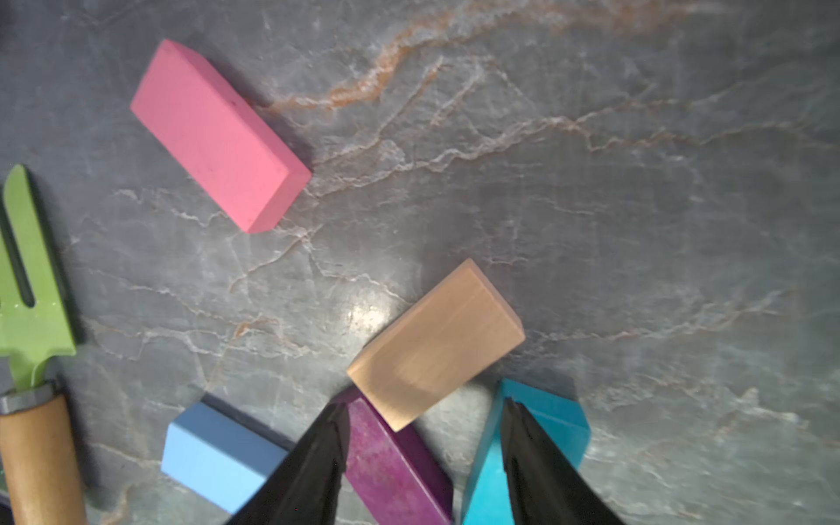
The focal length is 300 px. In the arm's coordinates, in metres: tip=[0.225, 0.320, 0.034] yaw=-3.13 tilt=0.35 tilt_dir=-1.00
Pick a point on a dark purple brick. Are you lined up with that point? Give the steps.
Dark purple brick: at (395, 464)
Spot straight below the gripper: (428, 402)
Error right in the picture ≈ -0.012 m
Error up in the picture ≈ -0.026 m
Picture right, in the arm's axes = (cos(yaw), sin(yaw)) = (cos(-3.13), sin(-3.13)) = (-1.000, -0.012)
Picture up, in the arm's axes = (-sin(yaw), cos(yaw)) = (0.012, -1.000)
Move = error right * picture right + error up * picture up = -0.012 * (-1.000, -0.012) + (-0.026) * (0.012, -1.000) = (0.012, 0.026) m
New position = tip + move = (0.225, 0.320) + (0.012, 0.026) = (0.237, 0.346) m
Distance to move = sqrt(0.012^2 + 0.026^2) = 0.029 m
Lined up (within 0.02 m)? 0.029 >= 0.02, so no
